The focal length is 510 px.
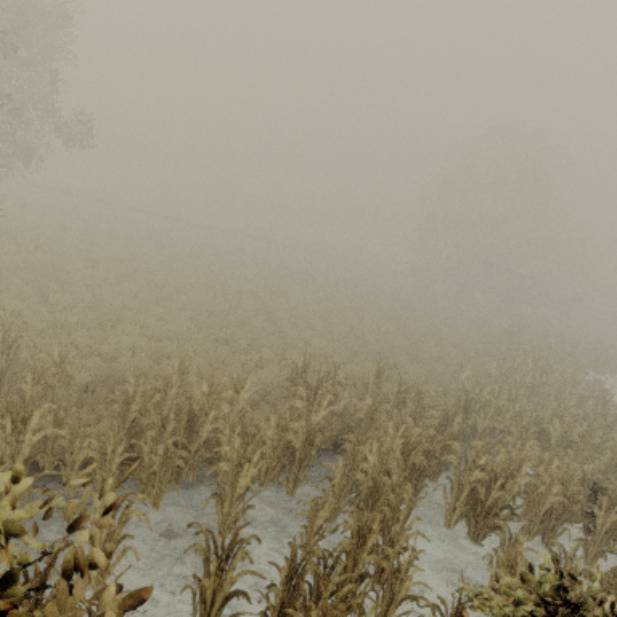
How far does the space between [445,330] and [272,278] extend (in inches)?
459

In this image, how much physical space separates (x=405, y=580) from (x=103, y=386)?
26.7 feet

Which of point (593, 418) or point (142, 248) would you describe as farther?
point (142, 248)

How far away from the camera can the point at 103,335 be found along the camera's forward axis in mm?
14101

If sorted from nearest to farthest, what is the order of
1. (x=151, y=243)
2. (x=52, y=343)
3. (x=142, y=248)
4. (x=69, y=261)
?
(x=52, y=343)
(x=69, y=261)
(x=142, y=248)
(x=151, y=243)

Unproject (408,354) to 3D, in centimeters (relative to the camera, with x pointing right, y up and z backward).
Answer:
(454, -205, -2246)

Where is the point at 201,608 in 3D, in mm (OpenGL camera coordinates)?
(-1202, -3440, -5888)

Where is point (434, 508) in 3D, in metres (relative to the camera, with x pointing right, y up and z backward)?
(2.68, -4.22, -10.43)

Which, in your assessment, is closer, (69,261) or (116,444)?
(116,444)

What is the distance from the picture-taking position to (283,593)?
5.81 m

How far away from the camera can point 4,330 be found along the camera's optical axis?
9.44 m

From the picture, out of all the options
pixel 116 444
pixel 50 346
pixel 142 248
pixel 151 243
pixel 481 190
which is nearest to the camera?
pixel 116 444

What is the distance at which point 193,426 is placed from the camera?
28.6 feet

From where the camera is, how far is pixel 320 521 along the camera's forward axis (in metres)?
7.64

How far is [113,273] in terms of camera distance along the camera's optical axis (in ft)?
72.8

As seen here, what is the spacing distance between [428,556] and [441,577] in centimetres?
51

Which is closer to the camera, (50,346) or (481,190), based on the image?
(50,346)

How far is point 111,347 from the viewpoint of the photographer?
44.1ft

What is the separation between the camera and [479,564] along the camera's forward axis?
8879 mm
